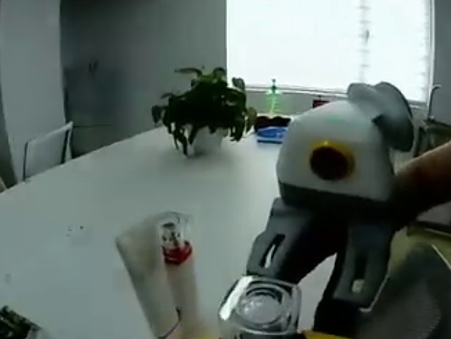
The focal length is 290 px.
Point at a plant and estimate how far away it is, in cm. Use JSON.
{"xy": [205, 110], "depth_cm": 97.7}
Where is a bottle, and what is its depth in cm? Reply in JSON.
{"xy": [259, 335], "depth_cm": 10.4}
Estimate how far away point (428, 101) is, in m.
1.886
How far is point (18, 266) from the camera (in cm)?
46.2
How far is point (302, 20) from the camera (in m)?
2.092
